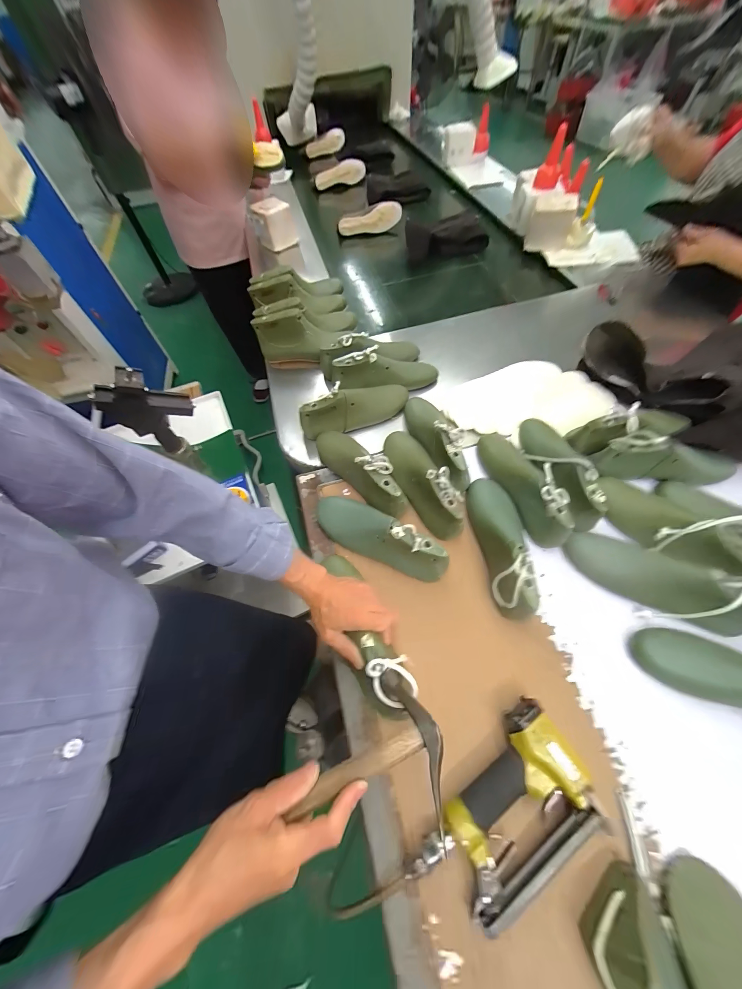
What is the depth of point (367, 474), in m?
0.575
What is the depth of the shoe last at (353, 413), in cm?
69.4
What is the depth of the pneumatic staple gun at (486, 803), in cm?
36.2
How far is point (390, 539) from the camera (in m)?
0.504
